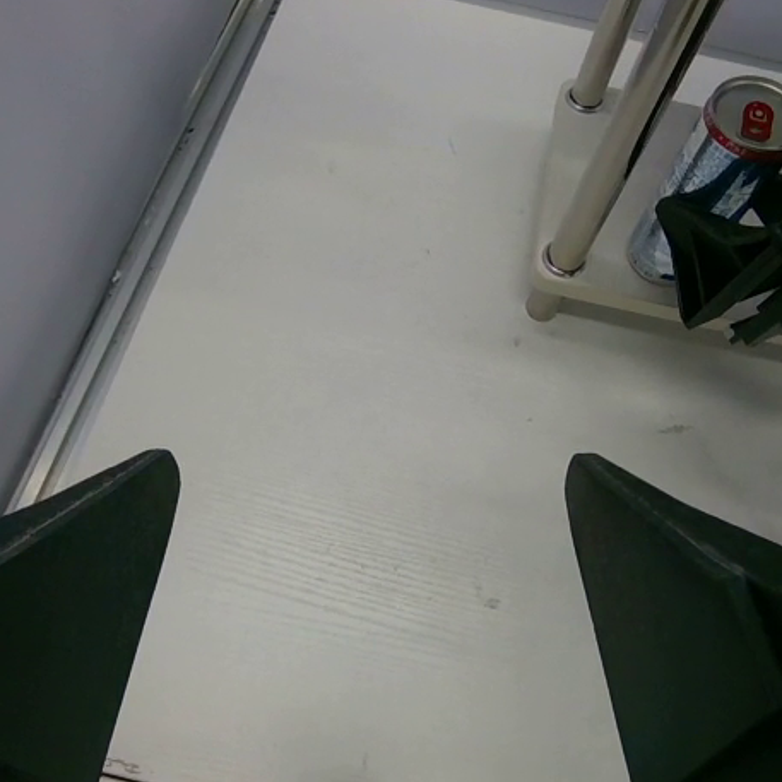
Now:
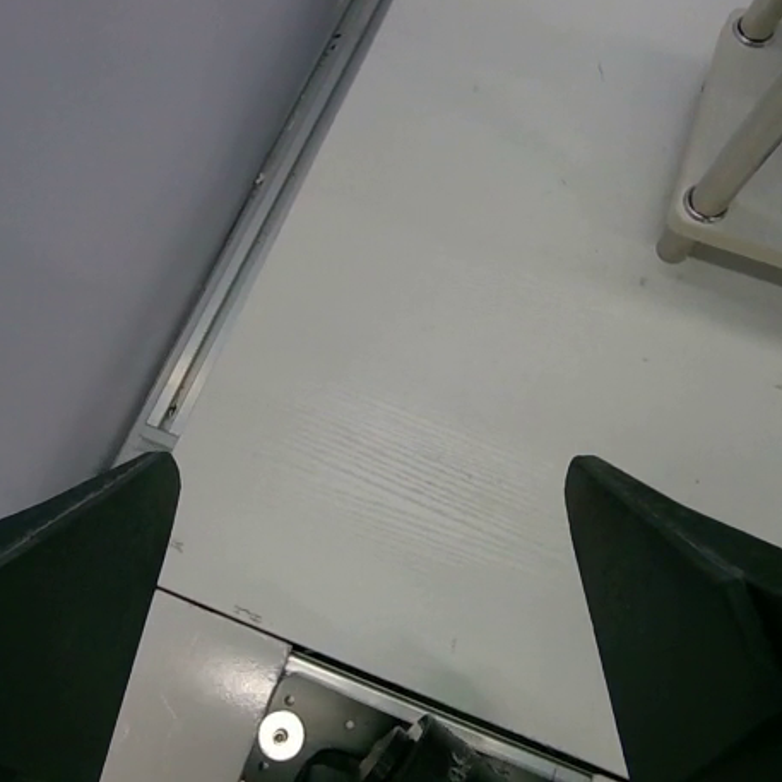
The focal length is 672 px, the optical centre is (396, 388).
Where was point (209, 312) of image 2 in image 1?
[65, 422]
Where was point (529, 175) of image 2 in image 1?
[393, 248]
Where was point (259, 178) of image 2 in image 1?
[115, 276]
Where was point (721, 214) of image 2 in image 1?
[579, 268]
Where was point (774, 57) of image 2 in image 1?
[599, 119]
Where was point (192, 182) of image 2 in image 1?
[31, 284]
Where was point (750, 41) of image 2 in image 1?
[583, 108]
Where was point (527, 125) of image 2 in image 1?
[386, 201]
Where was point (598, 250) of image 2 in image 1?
[469, 316]
